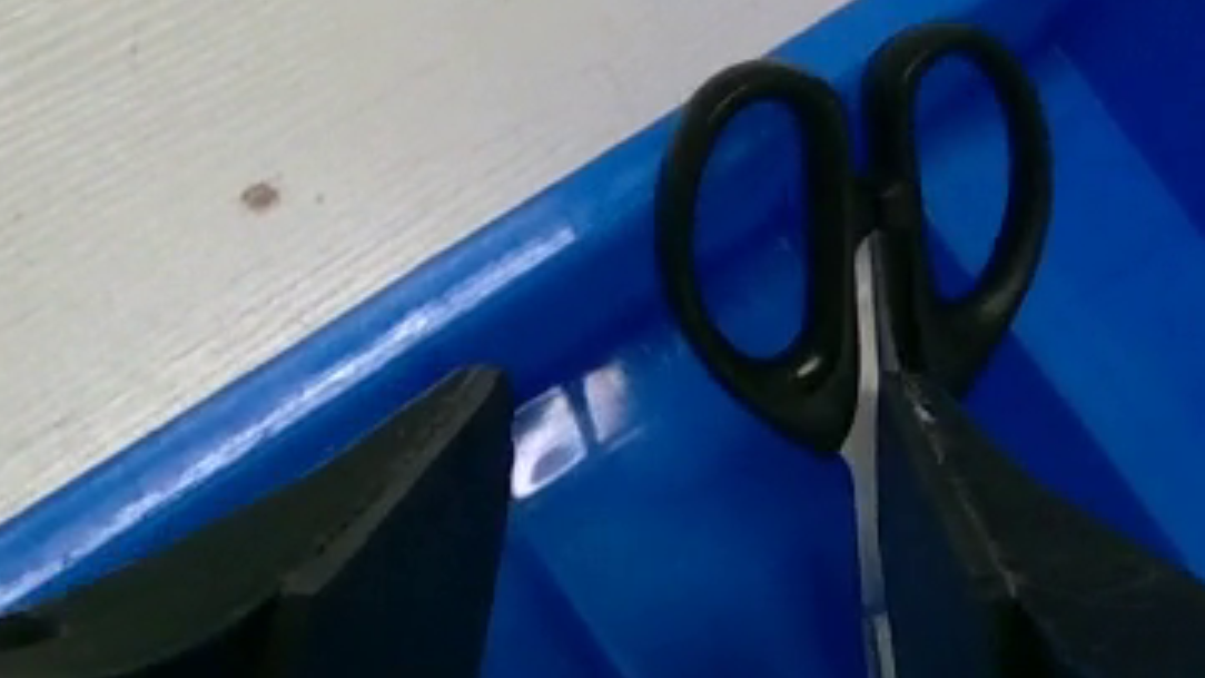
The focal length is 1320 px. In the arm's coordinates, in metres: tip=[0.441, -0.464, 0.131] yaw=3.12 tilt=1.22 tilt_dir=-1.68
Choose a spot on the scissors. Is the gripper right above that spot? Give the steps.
Scissors: at (876, 318)
Where the gripper would land: (572, 516)
Error right in the image ≈ 0.034 m
Error up in the image ≈ 0.020 m
Image right, in the arm's axes = (cos(yaw), sin(yaw)) = (cos(3.12), sin(3.12)) = (-1.000, 0.022)
Image up, in the arm's axes = (-sin(yaw), cos(yaw)) = (-0.022, -1.000)
Move = error right × image right + error up × image up = 0.034 × (-1.000, 0.022) + 0.020 × (-0.022, -1.000) = (-0.034, -0.019) m
Goal = tip + move = (0.441, -0.464) + (-0.034, -0.019) = (0.407, -0.483) m
Distance to move = √((-0.034)² + (-0.019)²) = 0.039 m
Lined up (within 0.02 m)? 0.039 ≥ 0.02, so no
